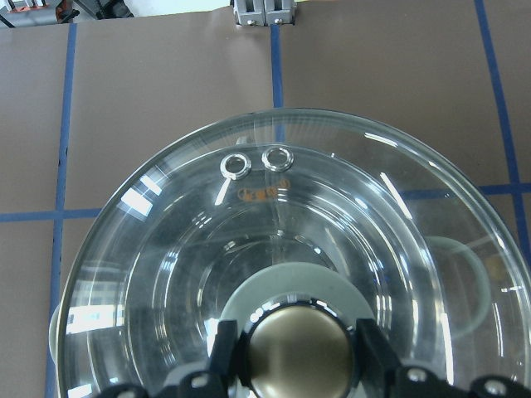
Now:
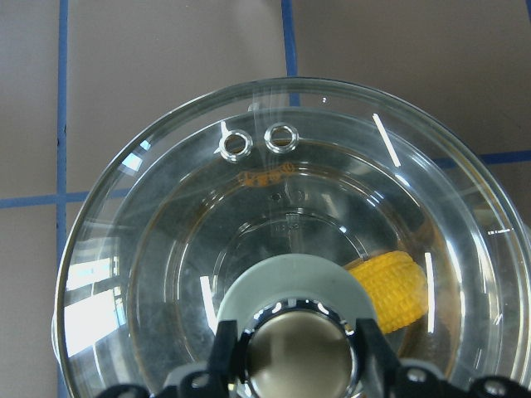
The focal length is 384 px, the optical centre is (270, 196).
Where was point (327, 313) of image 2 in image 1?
moved
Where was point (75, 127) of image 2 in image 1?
[76, 149]
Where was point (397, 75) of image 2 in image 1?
[372, 116]
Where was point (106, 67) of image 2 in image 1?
[108, 96]
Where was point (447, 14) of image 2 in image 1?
[417, 64]
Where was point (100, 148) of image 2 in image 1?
[99, 170]
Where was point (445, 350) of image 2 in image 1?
hidden
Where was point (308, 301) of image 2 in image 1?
moved
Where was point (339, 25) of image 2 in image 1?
[322, 69]
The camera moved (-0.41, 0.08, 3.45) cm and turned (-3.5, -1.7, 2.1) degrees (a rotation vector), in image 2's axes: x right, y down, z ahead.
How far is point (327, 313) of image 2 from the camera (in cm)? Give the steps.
Match in image 1: it moved, so can't triangulate
Depth ≈ 15.2 cm
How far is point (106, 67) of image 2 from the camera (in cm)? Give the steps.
Match in image 1: (108, 96)
Lens distortion: small
Corrected for the turn = (108, 96) rotated by (3.5, 1.7, -2.1) degrees = (115, 78)
Disparity in y = 78 − 67 = 11 px
Pixels from centre = 78 − 196 = -118 px
Depth = (focal length × move down − pixels from centre × move ahead) ÷ disparity = (384 × 0.08 − (-118) × 3.45) ÷ 11 = (30.72 − (-407.1)) ÷ 11 = 437.82 ÷ 11 = 39.8 cm
